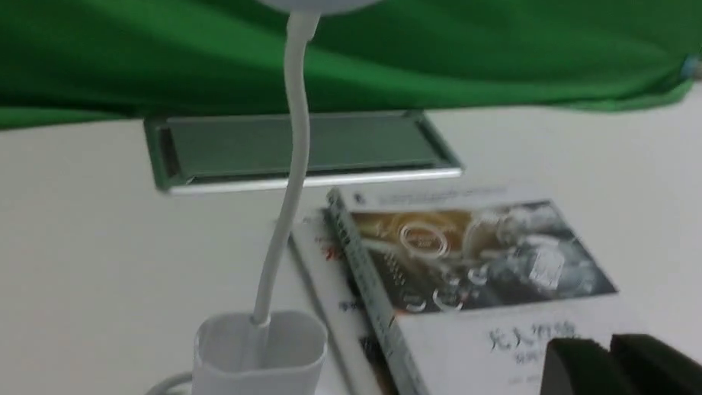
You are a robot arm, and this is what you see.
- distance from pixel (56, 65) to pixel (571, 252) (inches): 18.3
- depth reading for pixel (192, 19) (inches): 24.3
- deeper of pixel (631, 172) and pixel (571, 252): pixel (631, 172)
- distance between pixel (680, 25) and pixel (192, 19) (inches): 21.8
